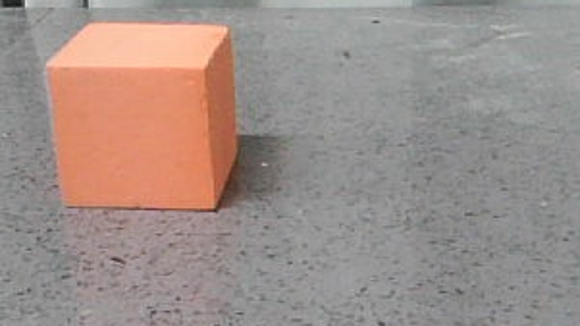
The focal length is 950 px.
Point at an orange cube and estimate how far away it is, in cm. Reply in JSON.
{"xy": [145, 118], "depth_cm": 35.9}
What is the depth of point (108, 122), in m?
0.361
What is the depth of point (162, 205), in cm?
37.4
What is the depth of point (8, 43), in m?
0.587
